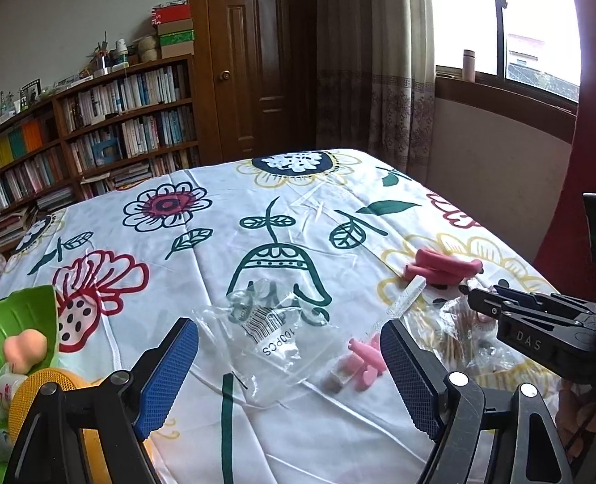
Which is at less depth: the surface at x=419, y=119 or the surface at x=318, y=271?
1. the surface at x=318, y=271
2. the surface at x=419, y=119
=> 1.
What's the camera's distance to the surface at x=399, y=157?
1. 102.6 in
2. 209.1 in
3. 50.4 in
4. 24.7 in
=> 3.
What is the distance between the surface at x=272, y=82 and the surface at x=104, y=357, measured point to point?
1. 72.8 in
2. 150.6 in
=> 1.
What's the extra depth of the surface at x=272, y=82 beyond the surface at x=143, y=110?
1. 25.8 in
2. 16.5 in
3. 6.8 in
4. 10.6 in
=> 2.
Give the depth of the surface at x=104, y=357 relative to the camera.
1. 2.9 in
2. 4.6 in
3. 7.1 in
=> 3.
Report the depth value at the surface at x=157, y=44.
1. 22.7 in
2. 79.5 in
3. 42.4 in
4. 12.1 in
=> 3.
